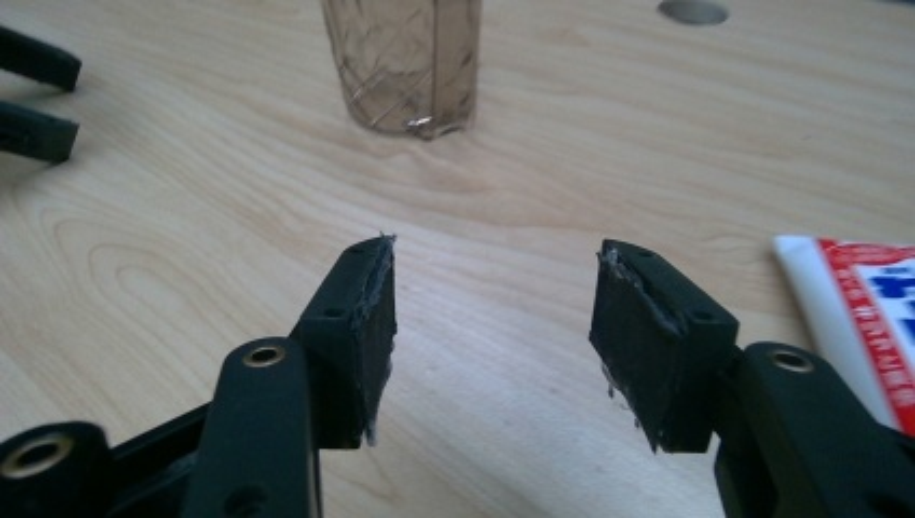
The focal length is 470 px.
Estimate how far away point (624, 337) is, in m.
0.090
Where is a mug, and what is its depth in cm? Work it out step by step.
Location: (404, 65)
Endpoints: (337, 70), (478, 70)
Size in pixels = 478 - 337 = 141 px
Real size ~ 7.1 cm
Distance from the camera = focal length * real size / size in pixels = 470 * 7.1 / 141 = 23.7 cm
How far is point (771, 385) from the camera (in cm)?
6.3
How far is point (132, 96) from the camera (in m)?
0.286
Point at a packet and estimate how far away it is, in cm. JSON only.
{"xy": [862, 314], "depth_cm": 14.5}
